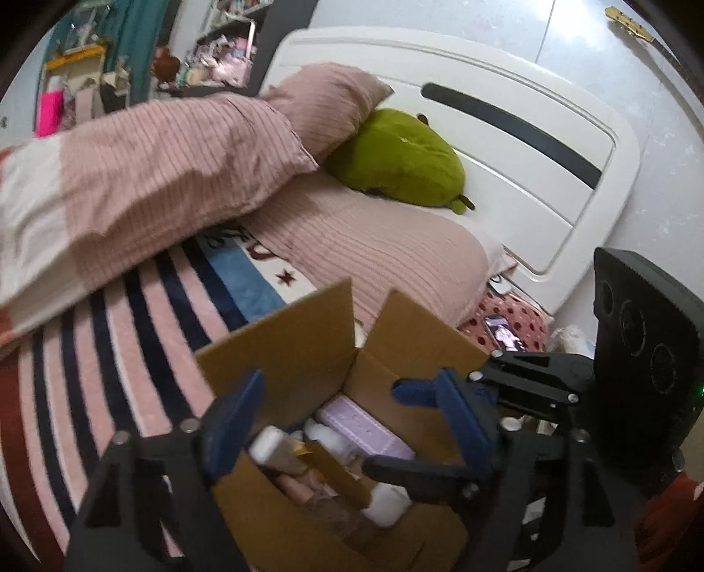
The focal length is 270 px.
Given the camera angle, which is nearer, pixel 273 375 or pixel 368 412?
pixel 273 375

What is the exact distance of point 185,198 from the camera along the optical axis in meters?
0.339

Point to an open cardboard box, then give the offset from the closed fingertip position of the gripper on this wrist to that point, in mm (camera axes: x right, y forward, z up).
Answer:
(308, 352), offset (-31, 64, -6)

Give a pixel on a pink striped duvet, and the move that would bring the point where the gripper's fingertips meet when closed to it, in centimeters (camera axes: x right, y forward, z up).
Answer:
[154,176], offset (-29.0, 16.1, 21.4)

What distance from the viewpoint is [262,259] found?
1.511 ft

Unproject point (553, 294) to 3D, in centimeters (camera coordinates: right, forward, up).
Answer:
(50.1, 52.9, 0.8)

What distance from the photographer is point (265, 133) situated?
36.6 cm

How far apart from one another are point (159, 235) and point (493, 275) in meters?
0.662

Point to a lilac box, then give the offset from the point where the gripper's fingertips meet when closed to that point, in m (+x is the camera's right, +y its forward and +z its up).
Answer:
(365, 427), offset (0.016, 0.127, -0.100)

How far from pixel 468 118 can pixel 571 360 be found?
0.668 m

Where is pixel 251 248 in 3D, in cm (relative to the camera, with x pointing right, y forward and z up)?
(-18.6, 47.4, 9.2)

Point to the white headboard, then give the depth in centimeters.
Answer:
[528, 176], 49.2 centimeters

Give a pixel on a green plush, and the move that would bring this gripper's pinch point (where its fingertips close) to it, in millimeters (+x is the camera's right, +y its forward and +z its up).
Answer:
[396,159], offset (98, 385, 330)

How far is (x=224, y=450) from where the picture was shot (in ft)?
0.231

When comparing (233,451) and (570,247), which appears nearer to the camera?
(233,451)

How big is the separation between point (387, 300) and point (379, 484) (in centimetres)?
19.0

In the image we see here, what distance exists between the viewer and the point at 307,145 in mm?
440

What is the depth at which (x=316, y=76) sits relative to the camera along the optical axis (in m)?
0.394

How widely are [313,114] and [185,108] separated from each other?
241 mm

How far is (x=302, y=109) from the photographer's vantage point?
40.0 cm

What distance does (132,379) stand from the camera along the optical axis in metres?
0.238

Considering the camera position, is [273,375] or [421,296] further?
[421,296]
